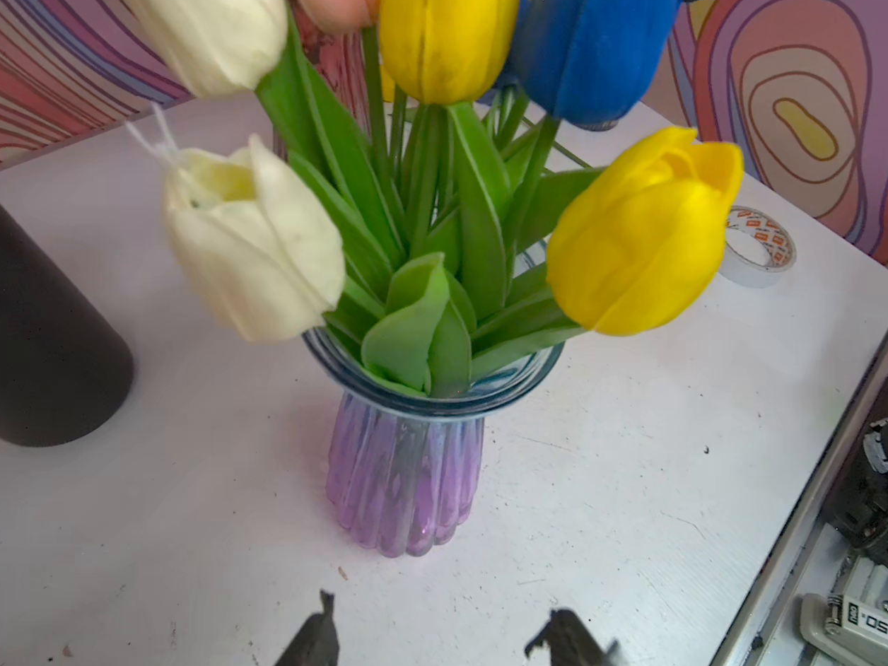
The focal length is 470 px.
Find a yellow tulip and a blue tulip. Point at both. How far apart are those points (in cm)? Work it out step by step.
Yellow tulip: at (637, 242), depth ≈ 9.3 cm
Blue tulip: at (594, 27), depth ≈ 9.6 cm
Difference across the image ≈ 4.2 cm
Depth difference = 9.6 - 9.3 = 0.3 cm
Distance = √(difference across the image² + depth difference²) = √(4.2² + 0.3²) = 4.2 cm
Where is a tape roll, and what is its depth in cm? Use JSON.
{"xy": [745, 271], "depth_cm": 49.3}
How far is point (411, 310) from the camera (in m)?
0.102
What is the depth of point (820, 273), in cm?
53.2
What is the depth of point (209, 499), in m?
0.333
